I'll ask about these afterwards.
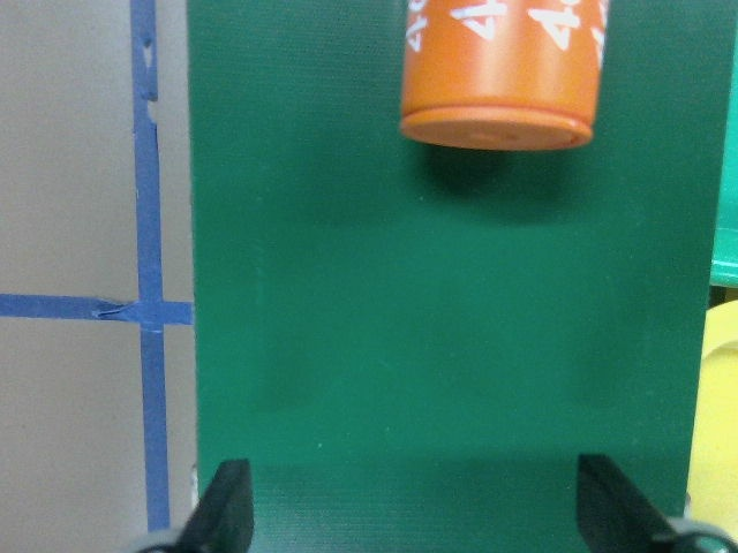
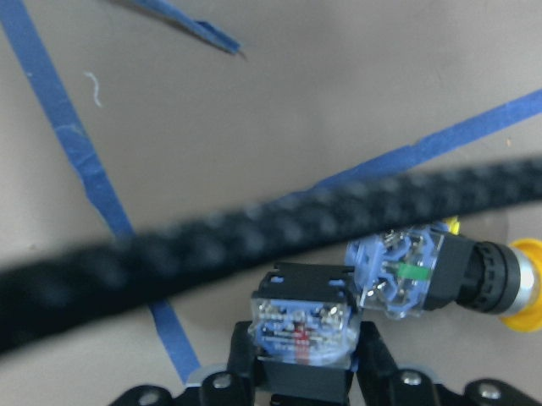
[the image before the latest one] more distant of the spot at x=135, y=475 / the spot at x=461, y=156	the spot at x=135, y=475
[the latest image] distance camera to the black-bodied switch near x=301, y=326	130 mm
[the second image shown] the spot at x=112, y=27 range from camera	139 mm
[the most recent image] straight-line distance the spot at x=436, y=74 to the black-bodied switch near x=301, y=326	114 mm
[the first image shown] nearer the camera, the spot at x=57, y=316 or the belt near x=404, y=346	the belt near x=404, y=346
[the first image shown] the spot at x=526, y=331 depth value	156 mm
